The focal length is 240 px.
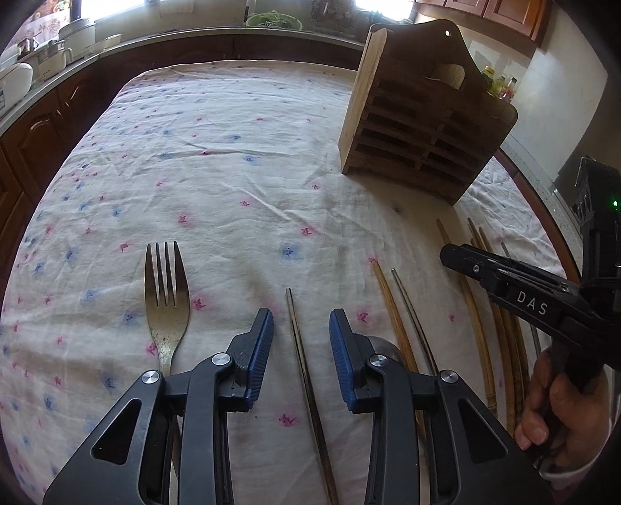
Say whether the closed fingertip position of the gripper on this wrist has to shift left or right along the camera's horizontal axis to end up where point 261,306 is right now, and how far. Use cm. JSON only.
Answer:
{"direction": "left", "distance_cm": 2.0}

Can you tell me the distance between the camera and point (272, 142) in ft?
0.713

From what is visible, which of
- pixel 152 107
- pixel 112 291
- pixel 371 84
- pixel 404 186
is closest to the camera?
pixel 112 291

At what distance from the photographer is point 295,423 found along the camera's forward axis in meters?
0.099

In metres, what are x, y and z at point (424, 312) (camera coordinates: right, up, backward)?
(0.087, -0.040, -0.147)

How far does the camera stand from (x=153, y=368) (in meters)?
0.098

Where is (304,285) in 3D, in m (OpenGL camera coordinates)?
(0.003, -0.018, -0.142)

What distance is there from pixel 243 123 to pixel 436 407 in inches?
11.15

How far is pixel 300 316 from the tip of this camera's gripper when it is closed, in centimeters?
0.2

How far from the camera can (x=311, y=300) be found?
0.138 metres

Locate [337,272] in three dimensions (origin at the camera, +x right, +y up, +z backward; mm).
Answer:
(25, -11, -152)

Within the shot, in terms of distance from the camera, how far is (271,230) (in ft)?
0.521

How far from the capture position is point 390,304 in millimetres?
144

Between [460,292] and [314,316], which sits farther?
[460,292]

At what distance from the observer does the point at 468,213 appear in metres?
0.228

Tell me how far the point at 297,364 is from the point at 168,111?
1.035 ft

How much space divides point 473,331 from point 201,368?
7.39 inches

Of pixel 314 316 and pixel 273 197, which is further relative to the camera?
pixel 273 197

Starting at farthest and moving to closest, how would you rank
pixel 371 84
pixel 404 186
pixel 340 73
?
pixel 340 73
pixel 404 186
pixel 371 84

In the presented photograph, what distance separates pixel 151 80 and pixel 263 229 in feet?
1.382

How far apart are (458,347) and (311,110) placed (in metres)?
0.313

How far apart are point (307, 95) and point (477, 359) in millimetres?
390

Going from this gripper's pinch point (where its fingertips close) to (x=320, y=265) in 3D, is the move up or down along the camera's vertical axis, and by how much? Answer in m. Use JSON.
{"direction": "up", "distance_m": 0.028}

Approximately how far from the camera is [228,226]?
0.154m

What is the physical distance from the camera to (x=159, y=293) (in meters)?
0.119

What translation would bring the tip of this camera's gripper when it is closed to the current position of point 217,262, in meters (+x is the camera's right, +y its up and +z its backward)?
(-0.049, 0.031, -0.008)

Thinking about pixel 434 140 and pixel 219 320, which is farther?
pixel 434 140
